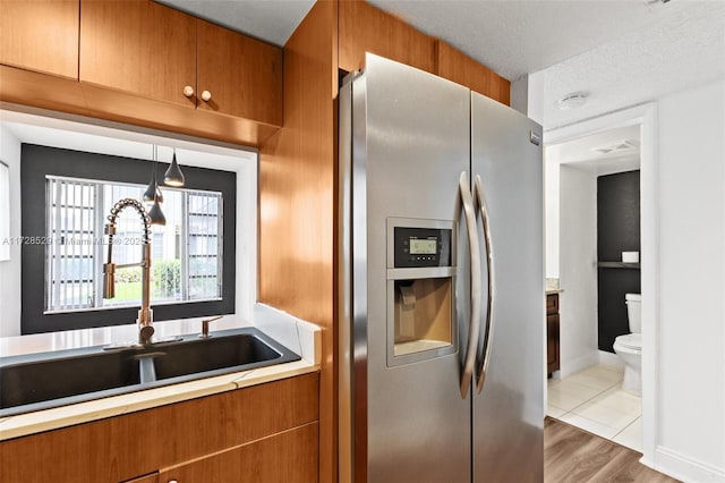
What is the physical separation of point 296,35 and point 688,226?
96.6 inches

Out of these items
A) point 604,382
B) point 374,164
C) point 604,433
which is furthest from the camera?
point 604,382

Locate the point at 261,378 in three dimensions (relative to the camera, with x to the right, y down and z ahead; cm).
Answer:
(-33, 44, 115)

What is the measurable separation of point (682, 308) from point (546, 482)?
132cm

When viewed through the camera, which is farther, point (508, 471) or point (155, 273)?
point (155, 273)

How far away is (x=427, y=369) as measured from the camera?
3.80 feet

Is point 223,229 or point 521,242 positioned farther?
point 223,229

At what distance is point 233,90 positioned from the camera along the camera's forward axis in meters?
1.43

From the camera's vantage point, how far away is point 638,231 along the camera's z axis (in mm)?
3881

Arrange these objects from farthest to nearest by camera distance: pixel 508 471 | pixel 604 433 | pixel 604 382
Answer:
pixel 604 382
pixel 604 433
pixel 508 471

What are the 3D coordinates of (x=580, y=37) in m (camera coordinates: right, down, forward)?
(0.93, -0.86, 1.52)

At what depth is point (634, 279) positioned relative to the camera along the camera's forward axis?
3.89 m

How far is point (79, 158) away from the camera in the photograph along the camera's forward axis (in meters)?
1.87

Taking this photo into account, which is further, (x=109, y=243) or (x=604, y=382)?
(x=604, y=382)

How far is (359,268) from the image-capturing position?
1.08 metres

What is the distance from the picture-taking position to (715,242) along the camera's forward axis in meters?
2.05

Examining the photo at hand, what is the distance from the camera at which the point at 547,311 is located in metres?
3.49

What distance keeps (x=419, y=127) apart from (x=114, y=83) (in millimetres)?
1029

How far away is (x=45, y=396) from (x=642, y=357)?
10.3 feet

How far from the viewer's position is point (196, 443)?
1.05 metres

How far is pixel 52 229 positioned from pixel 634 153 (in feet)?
14.9

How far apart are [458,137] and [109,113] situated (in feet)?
4.48

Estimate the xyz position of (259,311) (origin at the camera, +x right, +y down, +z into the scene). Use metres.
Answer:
(-0.51, 0.35, 1.77)
